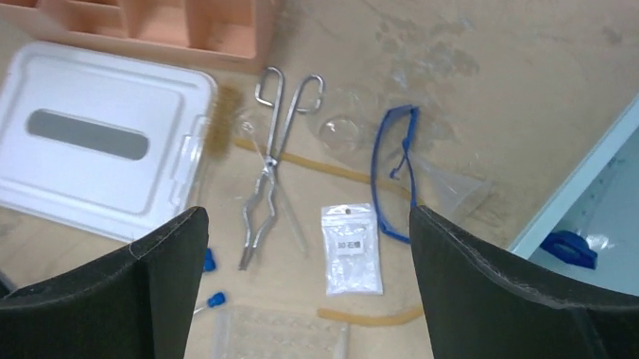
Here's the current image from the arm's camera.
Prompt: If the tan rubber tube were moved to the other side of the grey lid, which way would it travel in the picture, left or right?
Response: Left

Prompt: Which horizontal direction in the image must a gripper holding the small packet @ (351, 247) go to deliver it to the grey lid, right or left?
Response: Left

